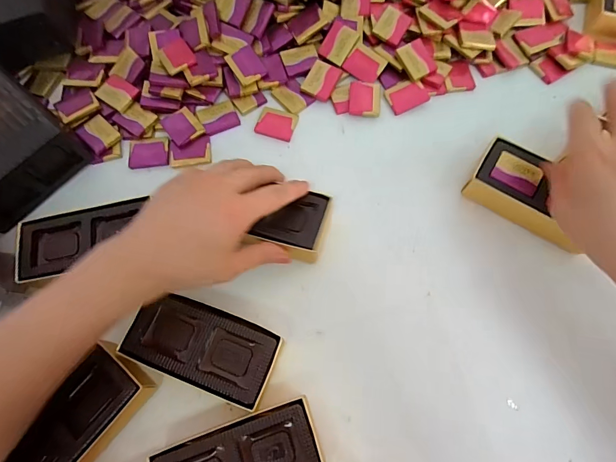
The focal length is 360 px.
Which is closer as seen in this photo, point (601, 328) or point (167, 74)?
point (601, 328)

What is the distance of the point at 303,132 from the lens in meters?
0.377

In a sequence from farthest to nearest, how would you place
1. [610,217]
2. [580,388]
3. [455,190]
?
[455,190] > [580,388] > [610,217]

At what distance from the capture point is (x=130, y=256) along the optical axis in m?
0.243

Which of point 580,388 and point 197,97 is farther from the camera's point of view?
point 197,97

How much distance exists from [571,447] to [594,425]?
0.090 ft

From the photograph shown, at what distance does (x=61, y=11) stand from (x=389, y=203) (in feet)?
1.365

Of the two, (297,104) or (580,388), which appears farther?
(297,104)

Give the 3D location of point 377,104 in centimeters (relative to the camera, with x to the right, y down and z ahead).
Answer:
(7.3, -13.2, 37.8)

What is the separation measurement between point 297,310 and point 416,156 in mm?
194

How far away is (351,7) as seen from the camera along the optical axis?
0.394m

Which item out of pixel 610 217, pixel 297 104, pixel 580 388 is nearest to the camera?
pixel 610 217

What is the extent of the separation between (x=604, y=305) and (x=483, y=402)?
133 millimetres

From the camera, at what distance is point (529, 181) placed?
1.053 feet

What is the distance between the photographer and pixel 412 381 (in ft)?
0.955

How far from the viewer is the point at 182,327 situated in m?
0.283

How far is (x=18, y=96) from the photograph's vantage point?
334 millimetres

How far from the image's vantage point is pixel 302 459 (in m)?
0.249

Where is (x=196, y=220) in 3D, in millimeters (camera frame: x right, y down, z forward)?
(-79, -7, 255)

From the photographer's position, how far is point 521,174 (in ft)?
1.060

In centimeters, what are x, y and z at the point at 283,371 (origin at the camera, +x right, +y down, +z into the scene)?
(-2.0, 11.3, 29.2)

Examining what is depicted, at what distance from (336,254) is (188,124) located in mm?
202

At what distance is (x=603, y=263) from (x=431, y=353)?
13.6cm
